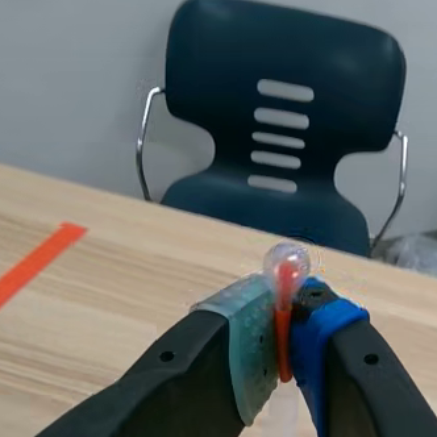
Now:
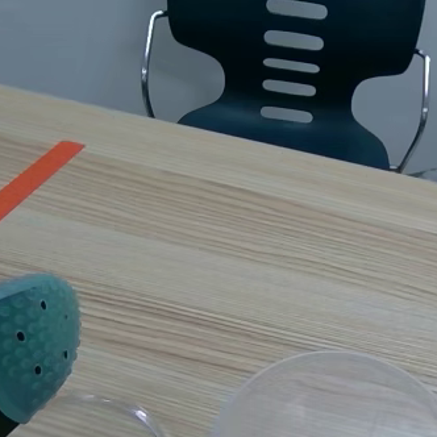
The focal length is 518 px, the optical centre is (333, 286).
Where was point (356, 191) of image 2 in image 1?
[334, 277]
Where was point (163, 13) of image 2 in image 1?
[161, 91]
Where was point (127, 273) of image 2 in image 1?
[122, 354]
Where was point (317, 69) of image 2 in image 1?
[303, 144]
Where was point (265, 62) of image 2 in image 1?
[253, 136]
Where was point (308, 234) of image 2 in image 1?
hidden
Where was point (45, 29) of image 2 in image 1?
[47, 98]
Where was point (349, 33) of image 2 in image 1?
[333, 114]
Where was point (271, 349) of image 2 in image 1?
[252, 430]
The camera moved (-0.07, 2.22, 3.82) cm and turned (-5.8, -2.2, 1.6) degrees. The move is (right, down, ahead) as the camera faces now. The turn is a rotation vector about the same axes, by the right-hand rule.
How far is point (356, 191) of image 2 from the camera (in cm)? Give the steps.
In image 1: (334, 277)
Lens distortion: small
Corrected for the turn = (334, 277) rotated by (5.8, 2.2, -1.6) degrees = (353, 224)
Parallax in y = 224 − 191 = 33 px
Pixels from centre = 224 − 286 = -62 px
Depth = (focal length × move down − pixels from centre × move ahead) / parallax = (518 × 2.22 − (-62) × 3.82) / 33 = (1149.96 − (-236.84)) / 33 = 1386.8 / 33 = 42.0 cm
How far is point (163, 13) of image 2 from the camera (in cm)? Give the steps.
In image 1: (161, 91)
Lens distortion: too large to triangulate
Estimated depth ≈ 89.5 cm
